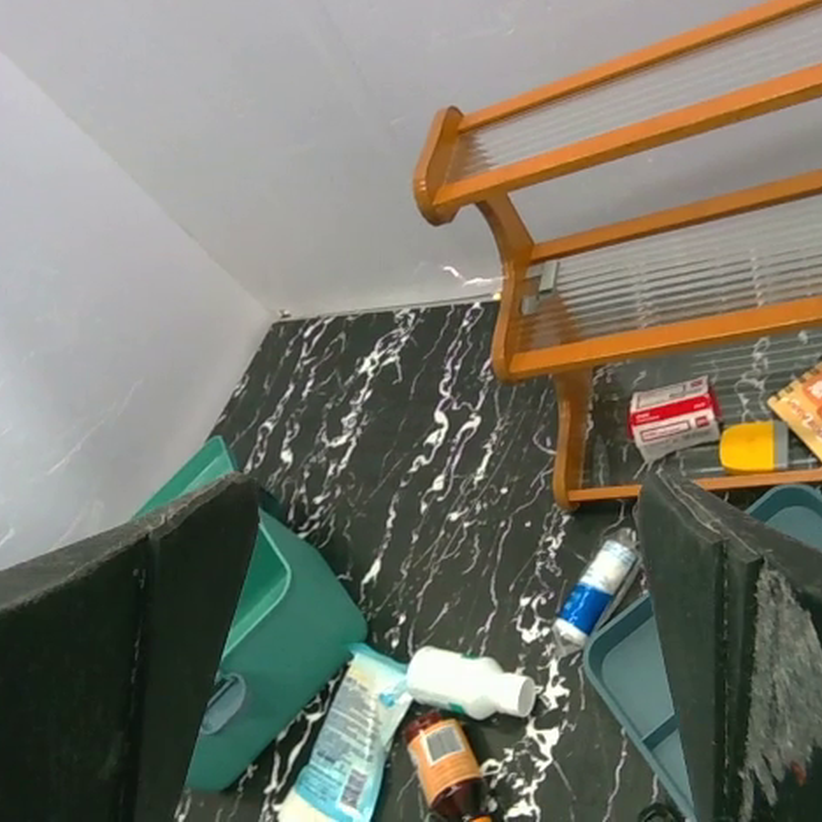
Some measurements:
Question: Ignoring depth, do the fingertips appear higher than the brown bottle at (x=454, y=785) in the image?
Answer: Yep

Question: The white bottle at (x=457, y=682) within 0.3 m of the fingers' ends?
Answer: Nope

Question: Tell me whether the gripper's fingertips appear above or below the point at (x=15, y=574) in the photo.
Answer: Above

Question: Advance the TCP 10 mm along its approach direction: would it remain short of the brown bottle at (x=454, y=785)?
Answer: Yep

